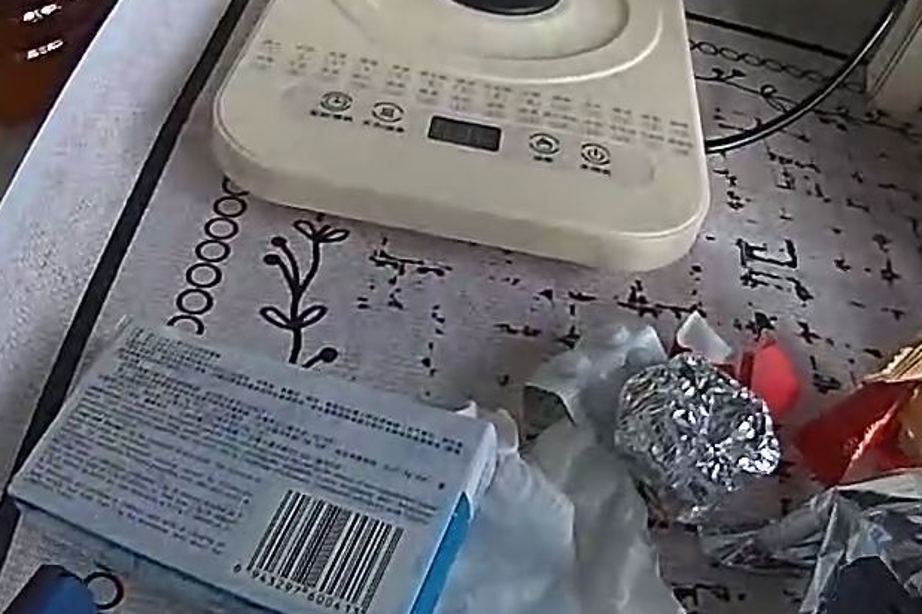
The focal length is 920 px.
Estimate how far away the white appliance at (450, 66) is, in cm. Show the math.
Real size: about 16.8 cm
Opposite edges: (254, 28), (697, 115)
Size in the image = sqrt((697 - 254)^2 + (115 - 28)^2) = 451 px
Depth = focal length * real size / size in the image = 920 * 16.8 / 451 = 34.3 cm
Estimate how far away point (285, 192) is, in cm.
28.2
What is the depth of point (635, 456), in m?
0.233
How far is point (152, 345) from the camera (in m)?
0.232
